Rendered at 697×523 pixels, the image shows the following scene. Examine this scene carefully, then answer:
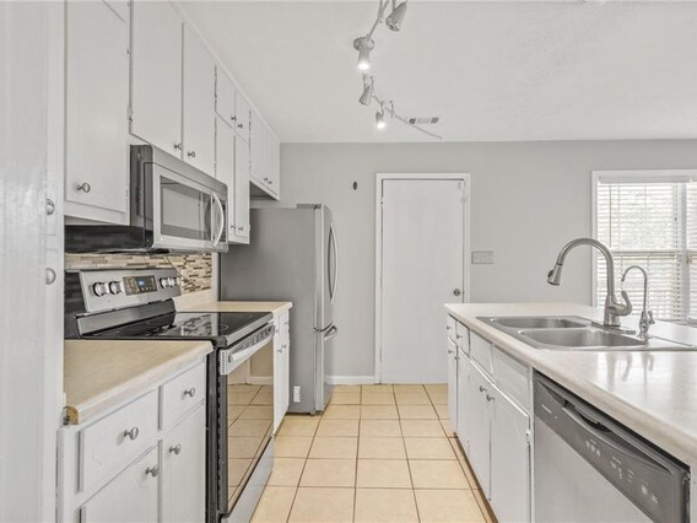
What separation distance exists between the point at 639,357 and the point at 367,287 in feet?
9.99

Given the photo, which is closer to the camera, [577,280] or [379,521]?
[379,521]

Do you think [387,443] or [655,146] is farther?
[655,146]

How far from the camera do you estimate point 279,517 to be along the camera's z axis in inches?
80.7

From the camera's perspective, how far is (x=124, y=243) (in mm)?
1683

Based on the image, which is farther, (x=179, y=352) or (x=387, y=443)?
(x=387, y=443)

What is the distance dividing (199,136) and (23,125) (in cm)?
180

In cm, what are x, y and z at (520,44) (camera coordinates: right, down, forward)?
(94, -118, 233)

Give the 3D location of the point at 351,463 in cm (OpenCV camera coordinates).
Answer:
(2, 120, 257)

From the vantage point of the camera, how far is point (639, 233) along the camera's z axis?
166 inches

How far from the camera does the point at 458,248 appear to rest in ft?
13.8

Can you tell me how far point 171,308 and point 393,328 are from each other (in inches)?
92.2

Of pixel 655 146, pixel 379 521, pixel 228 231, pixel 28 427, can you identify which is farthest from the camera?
pixel 655 146

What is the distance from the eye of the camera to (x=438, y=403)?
12.0 ft

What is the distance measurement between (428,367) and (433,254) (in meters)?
1.11

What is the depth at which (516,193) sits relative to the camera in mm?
4228

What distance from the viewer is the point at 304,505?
2140mm

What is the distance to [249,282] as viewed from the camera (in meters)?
3.32

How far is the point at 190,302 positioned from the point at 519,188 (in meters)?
3.20

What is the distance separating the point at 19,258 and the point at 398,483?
89.6 inches

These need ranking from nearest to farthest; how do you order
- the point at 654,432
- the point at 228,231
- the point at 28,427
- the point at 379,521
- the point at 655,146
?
the point at 28,427 → the point at 654,432 → the point at 379,521 → the point at 228,231 → the point at 655,146

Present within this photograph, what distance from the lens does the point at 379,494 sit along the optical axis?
2.24 metres

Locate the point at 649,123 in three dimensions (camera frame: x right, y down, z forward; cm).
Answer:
(258, -118, 364)
